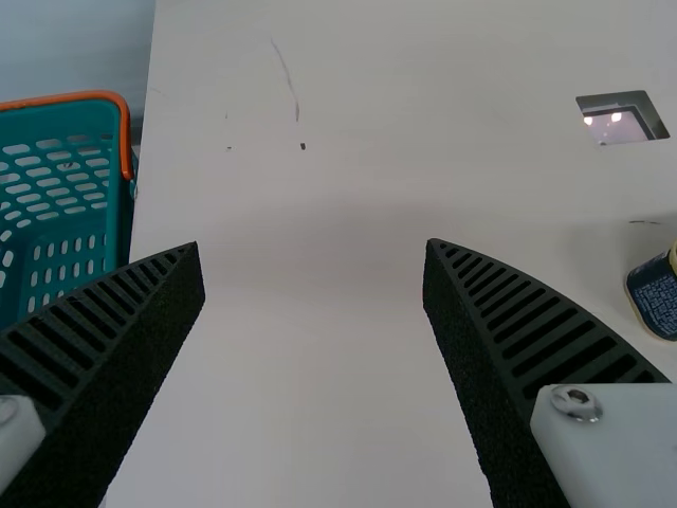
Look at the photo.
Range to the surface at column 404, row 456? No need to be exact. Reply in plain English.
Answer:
Approximately 0.24 m.
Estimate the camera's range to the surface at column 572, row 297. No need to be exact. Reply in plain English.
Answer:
Looks like 0.27 m.
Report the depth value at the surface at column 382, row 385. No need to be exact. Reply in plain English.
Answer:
I'd say 0.25 m.
